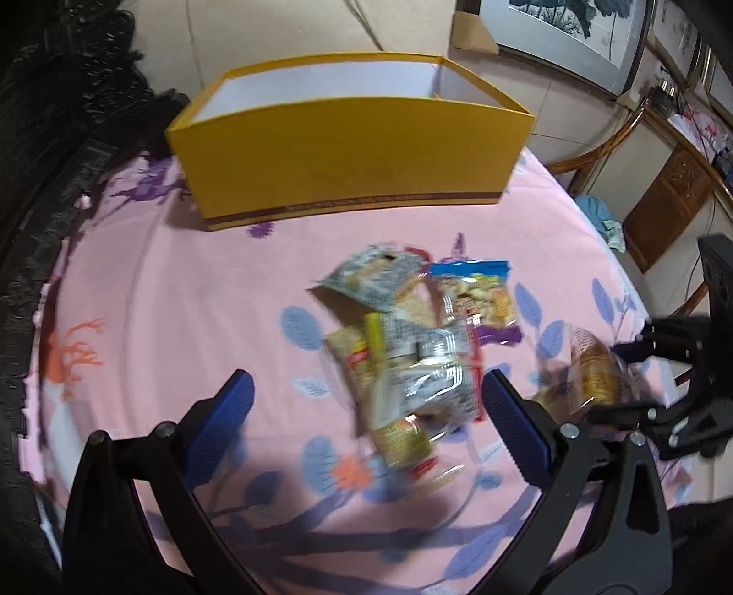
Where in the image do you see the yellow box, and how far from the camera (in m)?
(347, 151), 0.214 m

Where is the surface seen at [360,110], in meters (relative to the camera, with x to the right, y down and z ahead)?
(-0.004, -0.136, 0.182)

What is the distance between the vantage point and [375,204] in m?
0.272

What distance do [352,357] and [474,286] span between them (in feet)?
0.360

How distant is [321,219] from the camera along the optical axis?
270mm

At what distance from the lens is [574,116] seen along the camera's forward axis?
1.815 feet

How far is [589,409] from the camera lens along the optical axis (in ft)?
0.446

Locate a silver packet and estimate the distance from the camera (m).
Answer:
(371,279), 0.198 m

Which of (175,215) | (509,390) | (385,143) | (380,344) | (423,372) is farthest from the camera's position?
(175,215)

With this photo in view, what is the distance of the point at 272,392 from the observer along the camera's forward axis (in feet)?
0.595

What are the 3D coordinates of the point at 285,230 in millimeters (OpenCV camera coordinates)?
(-77, -59, 260)

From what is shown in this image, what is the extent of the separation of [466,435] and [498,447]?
28mm

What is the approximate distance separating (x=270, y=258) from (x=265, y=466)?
0.566 ft

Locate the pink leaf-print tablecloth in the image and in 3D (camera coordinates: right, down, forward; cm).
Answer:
(183, 298), at (-16.5, 0.6, 21.6)

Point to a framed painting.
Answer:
(572, 32)

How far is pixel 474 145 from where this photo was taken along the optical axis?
0.723 ft

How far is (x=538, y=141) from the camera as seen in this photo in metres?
0.637

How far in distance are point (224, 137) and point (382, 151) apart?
13.1 cm

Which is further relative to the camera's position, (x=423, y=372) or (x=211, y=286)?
(x=211, y=286)

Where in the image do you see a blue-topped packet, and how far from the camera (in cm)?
[476, 293], 20.6 cm

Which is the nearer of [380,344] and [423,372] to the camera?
[423,372]

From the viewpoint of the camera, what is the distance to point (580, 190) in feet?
2.288
